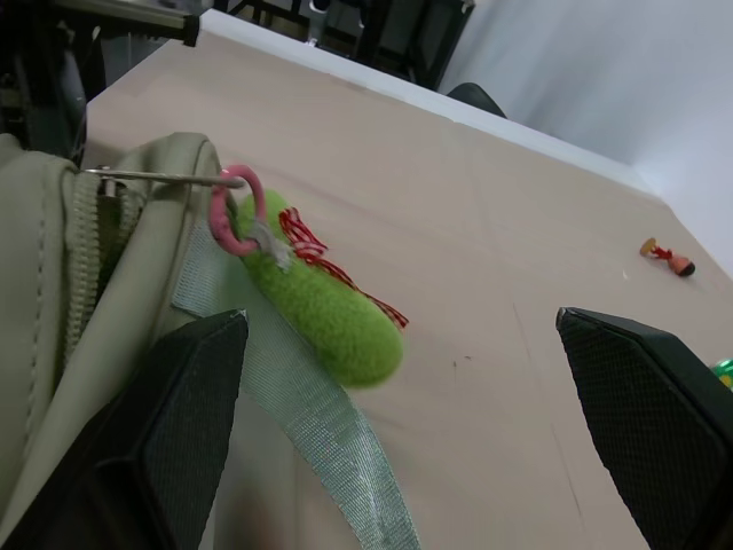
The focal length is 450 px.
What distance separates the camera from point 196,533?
0.069 meters

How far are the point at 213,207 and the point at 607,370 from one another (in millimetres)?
88

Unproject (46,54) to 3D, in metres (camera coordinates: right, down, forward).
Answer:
(-0.095, -0.066, 0.135)

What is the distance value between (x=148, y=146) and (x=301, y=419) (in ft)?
0.265

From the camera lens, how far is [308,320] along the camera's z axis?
116 mm

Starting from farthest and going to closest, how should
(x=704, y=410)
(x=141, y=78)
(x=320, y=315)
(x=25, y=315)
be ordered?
1. (x=141, y=78)
2. (x=320, y=315)
3. (x=25, y=315)
4. (x=704, y=410)

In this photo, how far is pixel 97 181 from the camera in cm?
9.1

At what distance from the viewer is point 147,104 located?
16.04 inches

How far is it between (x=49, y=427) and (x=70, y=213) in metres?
0.040

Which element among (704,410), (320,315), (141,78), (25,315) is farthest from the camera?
(141,78)

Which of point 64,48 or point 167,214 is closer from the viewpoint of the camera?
point 167,214

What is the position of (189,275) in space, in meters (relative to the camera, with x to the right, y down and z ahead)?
(-0.041, 0.000, 0.109)

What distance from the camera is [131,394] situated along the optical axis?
0.211 feet

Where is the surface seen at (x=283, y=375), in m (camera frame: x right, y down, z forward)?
(-0.021, 0.028, 0.124)

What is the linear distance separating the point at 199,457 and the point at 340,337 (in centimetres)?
5.0

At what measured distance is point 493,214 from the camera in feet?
1.620

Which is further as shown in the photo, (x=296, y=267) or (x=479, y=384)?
(x=479, y=384)

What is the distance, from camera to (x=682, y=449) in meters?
0.064

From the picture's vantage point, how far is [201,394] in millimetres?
73

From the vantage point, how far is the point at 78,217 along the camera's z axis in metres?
0.088

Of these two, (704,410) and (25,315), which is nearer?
(704,410)

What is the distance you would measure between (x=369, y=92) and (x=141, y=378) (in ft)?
2.173

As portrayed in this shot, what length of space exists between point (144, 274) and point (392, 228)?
32.0 centimetres
